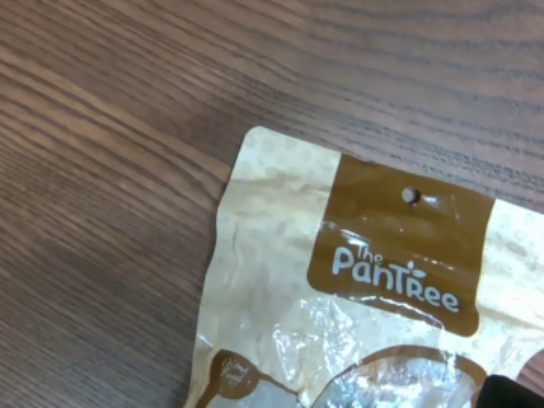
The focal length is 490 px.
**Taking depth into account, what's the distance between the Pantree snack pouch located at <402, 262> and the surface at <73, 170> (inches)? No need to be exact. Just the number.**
6

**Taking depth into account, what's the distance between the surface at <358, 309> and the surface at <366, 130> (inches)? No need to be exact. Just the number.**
3

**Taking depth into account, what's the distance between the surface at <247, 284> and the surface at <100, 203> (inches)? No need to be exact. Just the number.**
3

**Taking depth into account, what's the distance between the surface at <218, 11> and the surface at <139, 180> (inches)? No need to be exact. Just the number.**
3

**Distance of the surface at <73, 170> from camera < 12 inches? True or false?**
True

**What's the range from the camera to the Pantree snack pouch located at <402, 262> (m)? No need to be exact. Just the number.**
0.21

